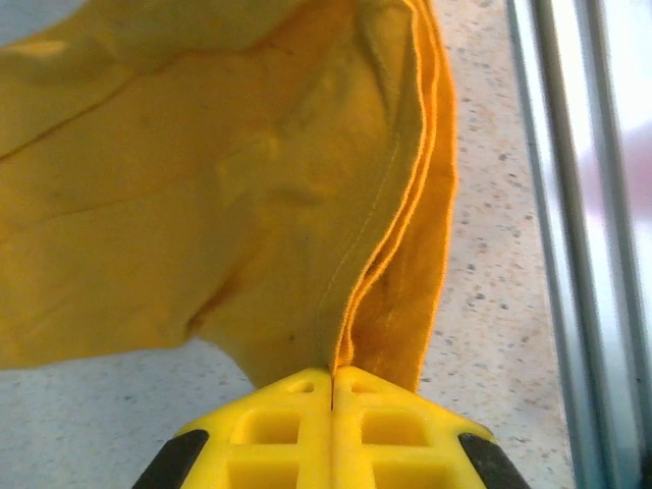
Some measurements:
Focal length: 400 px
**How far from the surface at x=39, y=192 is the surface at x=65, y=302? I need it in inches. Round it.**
3 inches.

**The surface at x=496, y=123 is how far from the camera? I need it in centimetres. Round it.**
20 centimetres.

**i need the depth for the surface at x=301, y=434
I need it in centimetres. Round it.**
6 centimetres.

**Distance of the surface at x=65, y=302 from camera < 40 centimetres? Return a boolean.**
True

